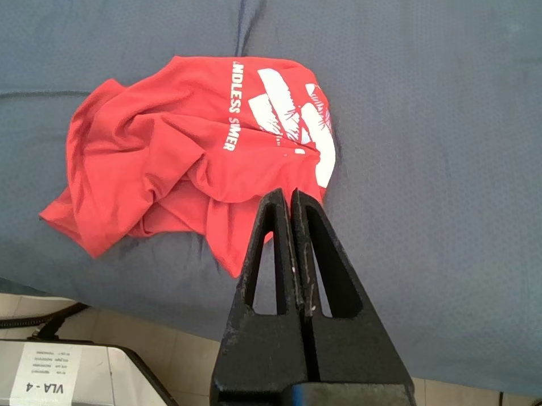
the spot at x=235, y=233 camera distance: 372 mm
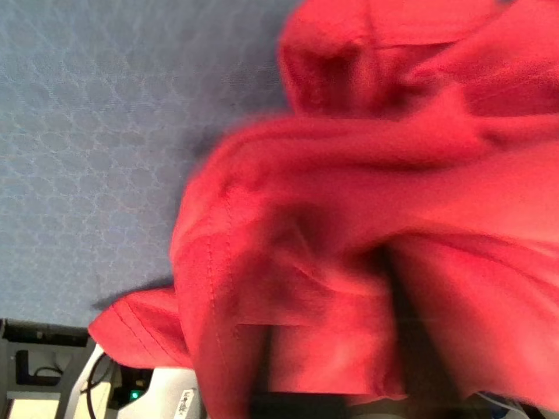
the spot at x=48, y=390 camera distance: 627 mm
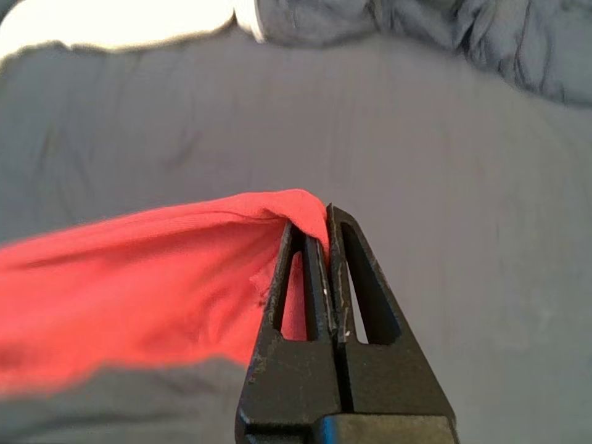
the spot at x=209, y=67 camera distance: 729 mm
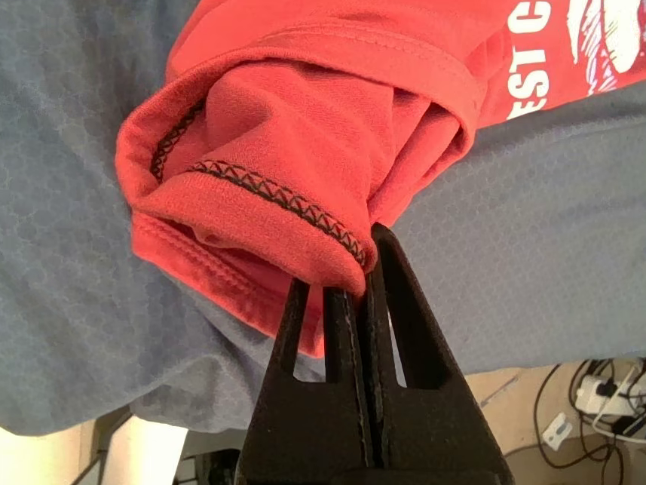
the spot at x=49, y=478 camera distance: 756 mm
